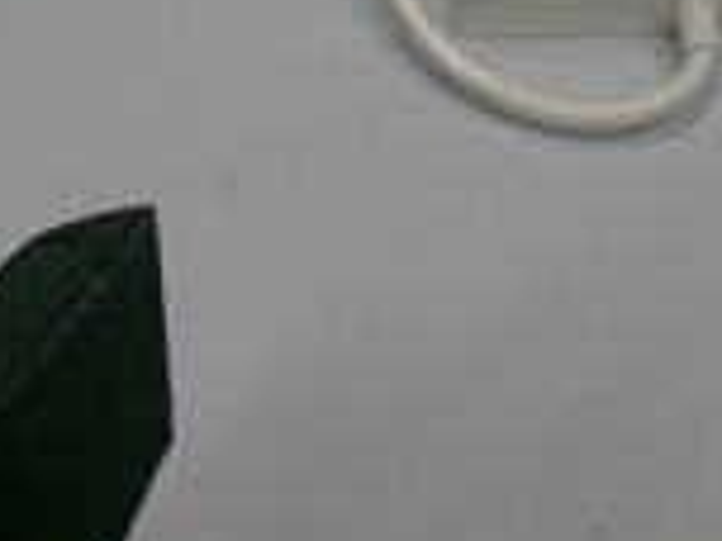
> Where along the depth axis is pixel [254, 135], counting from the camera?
Maybe 253 millimetres.
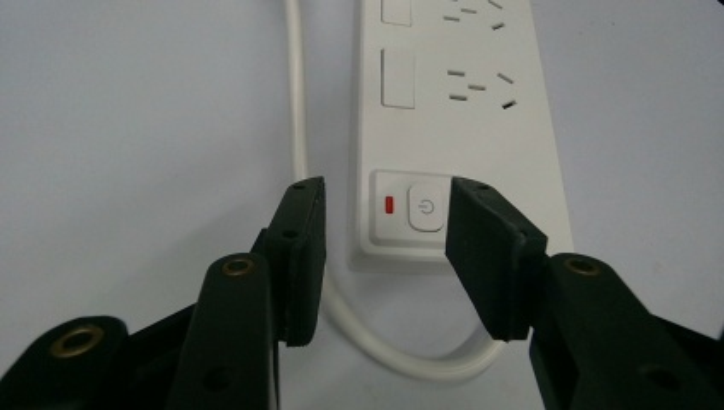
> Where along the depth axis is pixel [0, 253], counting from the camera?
Maybe 133 millimetres.
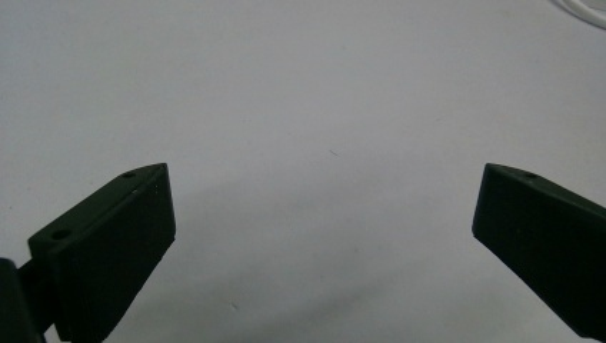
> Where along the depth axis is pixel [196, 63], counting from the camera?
Maybe 181 millimetres.
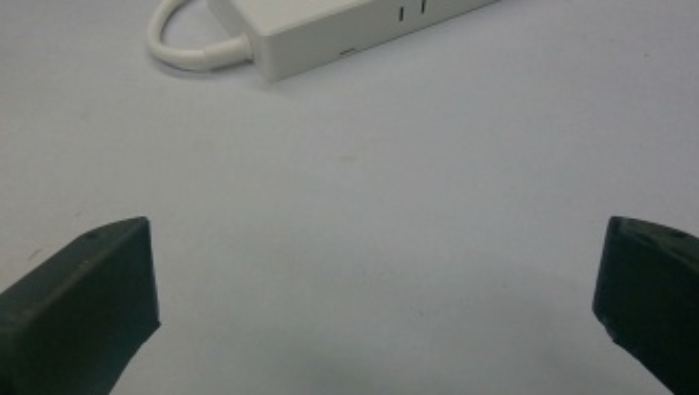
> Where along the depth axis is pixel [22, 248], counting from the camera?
Maybe 149 millimetres.
